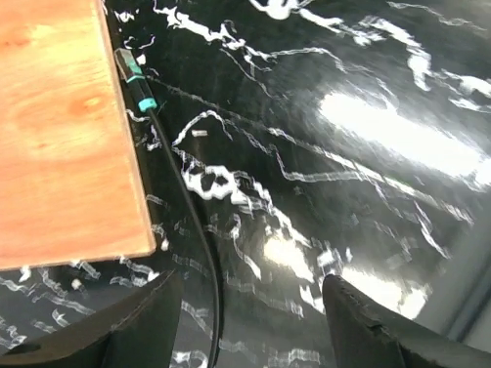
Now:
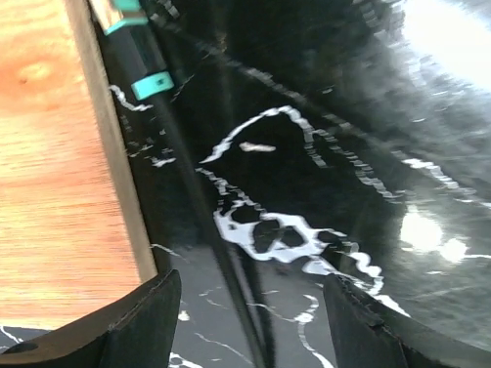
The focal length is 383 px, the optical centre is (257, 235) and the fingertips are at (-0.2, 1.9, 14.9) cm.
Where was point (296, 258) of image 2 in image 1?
[225, 192]
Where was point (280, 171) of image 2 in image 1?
[211, 143]
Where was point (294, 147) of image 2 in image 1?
[217, 131]
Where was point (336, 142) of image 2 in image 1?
[236, 125]
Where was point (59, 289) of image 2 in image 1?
[90, 227]
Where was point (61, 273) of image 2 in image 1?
[92, 216]
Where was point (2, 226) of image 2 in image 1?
[62, 190]
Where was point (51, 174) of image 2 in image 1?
[93, 154]
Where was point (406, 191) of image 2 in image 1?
[272, 145]
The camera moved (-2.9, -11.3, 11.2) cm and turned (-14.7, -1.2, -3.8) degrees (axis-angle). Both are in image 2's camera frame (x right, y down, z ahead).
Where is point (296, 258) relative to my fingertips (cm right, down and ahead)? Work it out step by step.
In image 1: (225, 192)
Lens distortion: small
With the camera's turn undone = (225, 192) rotated by (14.7, 1.2, 3.8) degrees = (238, 85)
Parallax in y = 85 - 258 = -173 px
Pixels from centre = 85 - 235 = -150 px
Depth = (focal length * move down - pixels from centre * move ahead) / parallax = (383 * (-11.3) - (-150) * 11.2) / (-173) = (-4327.9 - (-1680)) / (-173) = -2647.9 / (-173) = 15.3 cm
Right of the camera = (x - centre x) * depth / focal length = (296 - 257) * 15.3 / 383 = 1.6 cm
Down from the camera = (y - centre y) * depth / focal length = (258 - 235) * 15.3 / 383 = 0.9 cm
From the fingertips = (right, down, depth) - fingertips = (1.6, 0.9, 15.3) - (-0.2, 1.9, 14.9) = (1.8, -1.0, 0.4) cm
Would closing now pinch that exact spot? maybe
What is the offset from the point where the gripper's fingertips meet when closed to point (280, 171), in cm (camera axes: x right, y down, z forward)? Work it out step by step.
In image 1: (211, 143)
Lens distortion: small
With the camera's turn undone = (211, 143) rotated by (14.7, 1.2, 3.8) degrees = (225, 27)
Parallax in y = 27 - 171 = -144 px
Pixels from centre = 27 - 235 = -208 px
Depth = (focal length * move down - pixels from centre * move ahead) / parallax = (383 * (-11.3) - (-208) * 11.2) / (-144) = (-4327.9 - (-2329.6)) / (-144) = -1998.3 / (-144) = 13.9 cm
Right of the camera = (x - centre x) * depth / focal length = (280 - 257) * 13.9 / 383 = 0.8 cm
Down from the camera = (y - centre y) * depth / focal length = (171 - 235) * 13.9 / 383 = -2.3 cm
From the fingertips = (right, down, depth) - fingertips = (0.8, -2.3, 13.9) - (-0.2, 1.9, 14.9) = (1.0, -4.2, -1.0) cm
Would closing now pinch that exact spot? no
